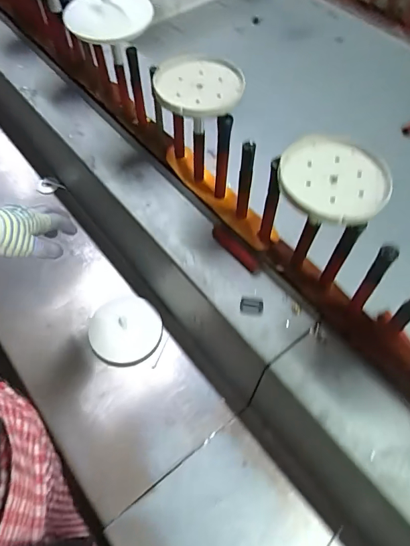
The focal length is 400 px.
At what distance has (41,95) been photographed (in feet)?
2.549

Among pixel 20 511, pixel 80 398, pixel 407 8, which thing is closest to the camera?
pixel 20 511

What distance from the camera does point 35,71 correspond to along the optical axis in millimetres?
826

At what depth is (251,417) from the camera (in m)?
0.630

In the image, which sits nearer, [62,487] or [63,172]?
[62,487]

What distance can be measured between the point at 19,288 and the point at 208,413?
445 mm

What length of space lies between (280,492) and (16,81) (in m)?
0.888

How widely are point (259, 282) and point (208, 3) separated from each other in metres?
0.787

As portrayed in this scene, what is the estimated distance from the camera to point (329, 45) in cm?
86.6

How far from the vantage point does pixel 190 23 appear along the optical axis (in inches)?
35.65

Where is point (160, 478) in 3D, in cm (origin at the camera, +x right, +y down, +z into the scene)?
(-6.6, 30.4, 58.8)

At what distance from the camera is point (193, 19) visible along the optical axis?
92.7 cm

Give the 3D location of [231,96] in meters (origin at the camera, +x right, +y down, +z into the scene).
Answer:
(0.032, -0.217, 0.488)

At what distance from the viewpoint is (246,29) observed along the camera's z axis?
909 millimetres

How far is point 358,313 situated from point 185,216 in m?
0.288

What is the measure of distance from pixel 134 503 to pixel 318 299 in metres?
0.389

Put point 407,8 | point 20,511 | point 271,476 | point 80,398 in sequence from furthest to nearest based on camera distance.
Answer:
point 407,8, point 80,398, point 271,476, point 20,511

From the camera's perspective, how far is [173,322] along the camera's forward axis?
2.342 feet

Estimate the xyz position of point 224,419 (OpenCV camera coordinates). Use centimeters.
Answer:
(3.2, 23.4, 63.5)

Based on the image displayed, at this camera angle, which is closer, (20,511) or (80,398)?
(20,511)

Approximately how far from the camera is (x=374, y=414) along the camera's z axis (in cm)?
45.7

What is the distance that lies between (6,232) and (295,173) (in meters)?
0.351
